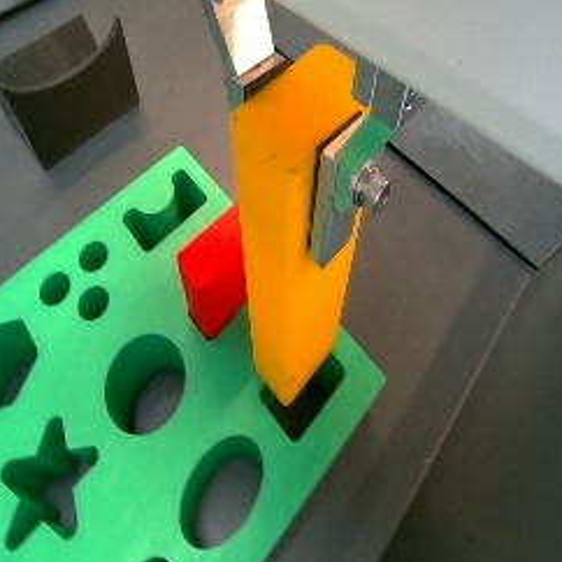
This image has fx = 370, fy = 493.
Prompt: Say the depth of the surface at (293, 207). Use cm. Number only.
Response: 12.1

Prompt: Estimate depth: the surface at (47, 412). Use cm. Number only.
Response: 22.5

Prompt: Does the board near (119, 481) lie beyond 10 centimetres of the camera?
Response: yep

